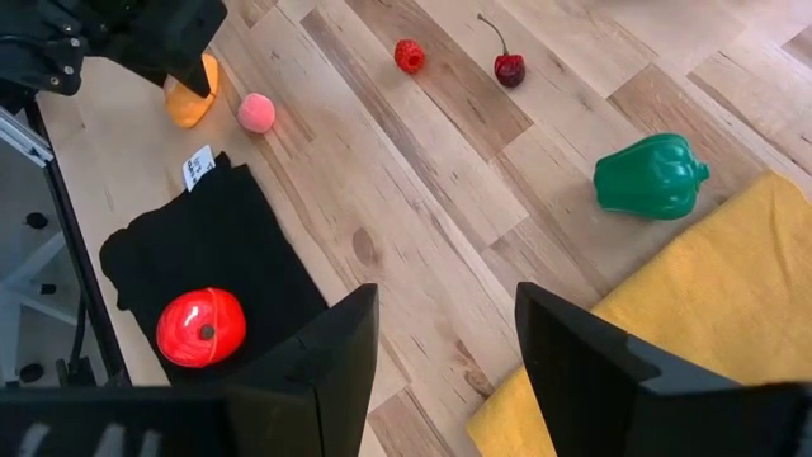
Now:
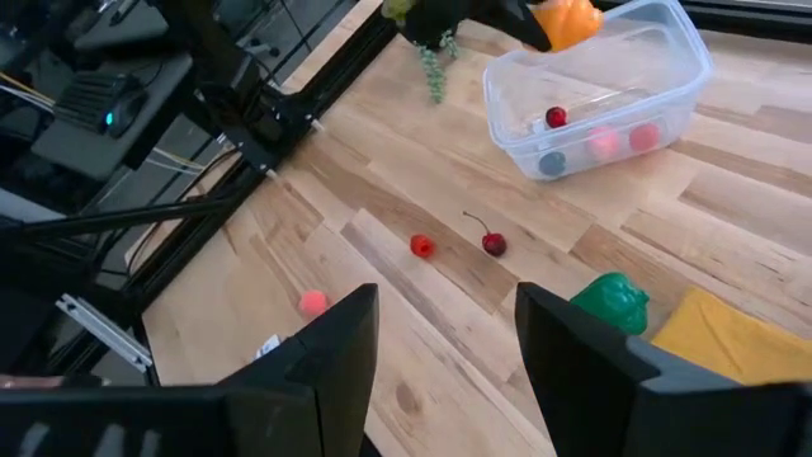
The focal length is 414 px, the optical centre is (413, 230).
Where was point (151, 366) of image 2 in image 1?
[52, 160]
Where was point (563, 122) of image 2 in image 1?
out of view
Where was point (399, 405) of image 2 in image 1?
[354, 252]
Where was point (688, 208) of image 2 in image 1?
[792, 62]
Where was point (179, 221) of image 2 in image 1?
out of view
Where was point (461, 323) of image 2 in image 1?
[446, 166]
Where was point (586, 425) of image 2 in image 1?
on the gripper
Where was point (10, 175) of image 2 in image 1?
out of view
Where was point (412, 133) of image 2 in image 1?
out of view
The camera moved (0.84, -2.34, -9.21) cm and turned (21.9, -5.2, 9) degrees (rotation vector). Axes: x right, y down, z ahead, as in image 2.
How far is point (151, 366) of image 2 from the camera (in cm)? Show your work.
In image 1: (52, 160)
Lens distortion: small
With the camera's turn undone = (52, 160) rotated by (-21.9, 5.2, -9) degrees = (109, 372)
Disparity in x = 109 - 151 = -42 px
Pixels from centre = 109 - 413 = -304 px
Depth = (focal length · move right - pixels from centre · move ahead) / disparity = (414 · 0.84 - (-304) · (-9.21)) / (-42) = (347.76 - 2799.84) / (-42) = -2452.08 / (-42) = 58.4 cm
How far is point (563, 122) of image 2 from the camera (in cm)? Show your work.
In image 1: out of view, so can't triangulate
Depth ≈ 42.9 cm
